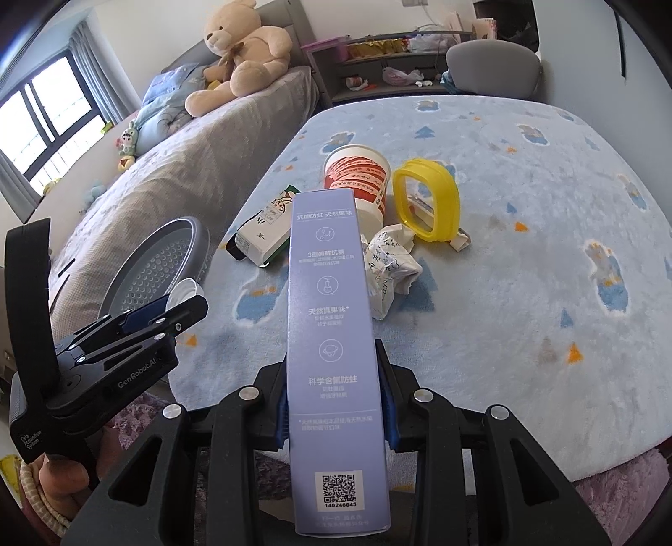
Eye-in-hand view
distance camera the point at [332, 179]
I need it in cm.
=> approx. 22.5 centimeters
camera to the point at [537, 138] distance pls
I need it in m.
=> approx. 0.278 meters
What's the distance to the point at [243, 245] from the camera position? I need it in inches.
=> approx. 10.1 inches
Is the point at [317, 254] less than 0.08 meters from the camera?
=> no
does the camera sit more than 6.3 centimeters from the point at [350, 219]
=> yes
